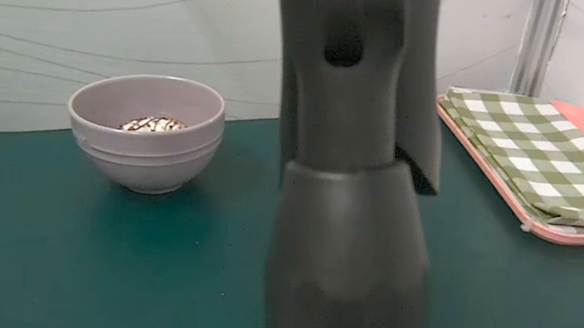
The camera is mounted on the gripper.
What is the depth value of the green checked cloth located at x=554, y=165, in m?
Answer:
Somewhere near 0.547 metres.
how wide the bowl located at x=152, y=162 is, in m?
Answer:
About 0.109 metres.
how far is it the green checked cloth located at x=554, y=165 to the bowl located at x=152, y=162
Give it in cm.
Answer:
roughly 40.1 centimetres
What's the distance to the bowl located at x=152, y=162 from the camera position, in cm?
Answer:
Maybe 39.4 centimetres.
